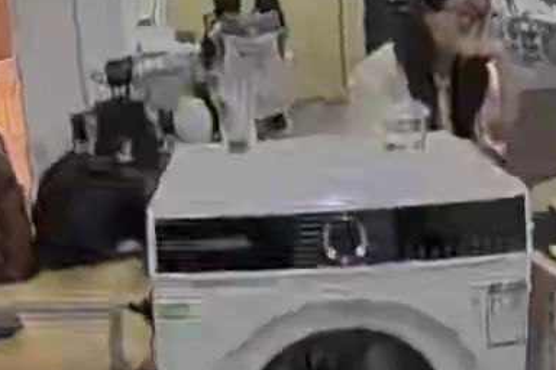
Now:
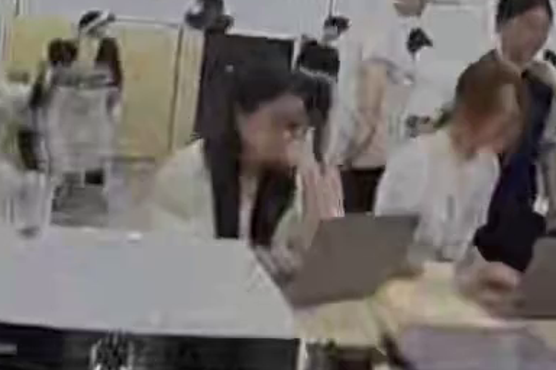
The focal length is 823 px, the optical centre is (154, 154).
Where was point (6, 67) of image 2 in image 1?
[172, 28]
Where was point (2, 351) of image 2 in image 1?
[235, 247]
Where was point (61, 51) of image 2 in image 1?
[225, 2]
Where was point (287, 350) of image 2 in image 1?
[514, 211]
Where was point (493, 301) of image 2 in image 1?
out of view
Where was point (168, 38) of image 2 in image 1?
out of view
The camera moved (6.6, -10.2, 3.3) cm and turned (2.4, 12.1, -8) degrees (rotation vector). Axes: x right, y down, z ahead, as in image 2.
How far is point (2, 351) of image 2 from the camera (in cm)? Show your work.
Match in image 1: (235, 247)
Lens distortion: too large to triangulate
Estimated depth ≈ 117.2 cm
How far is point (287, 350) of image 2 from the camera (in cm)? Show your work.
Match in image 1: (514, 211)
Lens distortion: too large to triangulate
Estimated depth ≈ 121.0 cm
